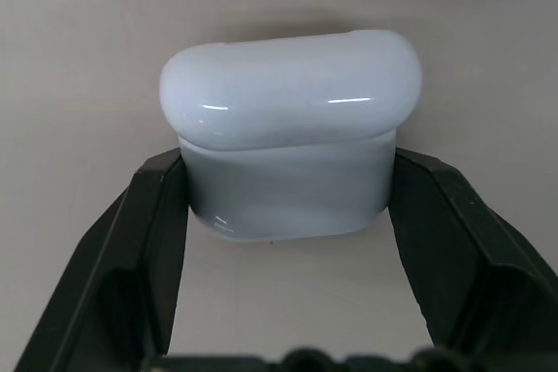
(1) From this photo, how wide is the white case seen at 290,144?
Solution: ~4.6 cm
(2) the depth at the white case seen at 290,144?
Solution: ~7.9 cm
